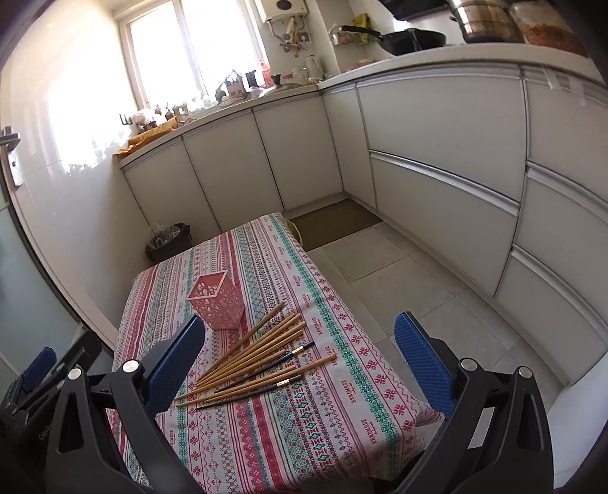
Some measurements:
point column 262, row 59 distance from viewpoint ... 134.3cm
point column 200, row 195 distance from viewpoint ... 120.4cm
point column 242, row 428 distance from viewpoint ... 27.0cm
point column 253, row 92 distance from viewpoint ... 133.3cm
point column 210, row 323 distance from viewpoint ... 45.0cm
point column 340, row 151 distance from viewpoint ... 125.3cm
